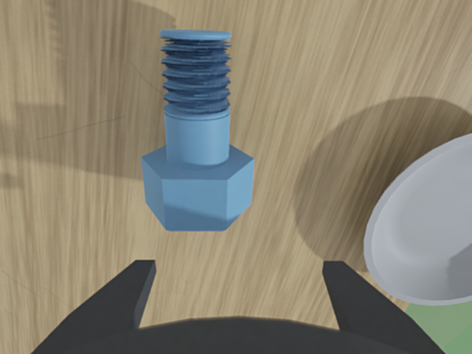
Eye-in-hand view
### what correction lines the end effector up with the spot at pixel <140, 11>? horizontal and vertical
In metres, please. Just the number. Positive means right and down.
(-0.030, -0.071)

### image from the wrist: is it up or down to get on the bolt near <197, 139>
up

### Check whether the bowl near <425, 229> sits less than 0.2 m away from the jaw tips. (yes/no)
yes

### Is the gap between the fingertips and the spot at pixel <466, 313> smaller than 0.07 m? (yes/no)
no

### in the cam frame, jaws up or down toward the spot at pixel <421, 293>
down

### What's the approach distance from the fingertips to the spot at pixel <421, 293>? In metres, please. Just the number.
0.026

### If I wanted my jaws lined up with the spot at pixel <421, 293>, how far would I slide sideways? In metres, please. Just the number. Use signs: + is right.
0.078

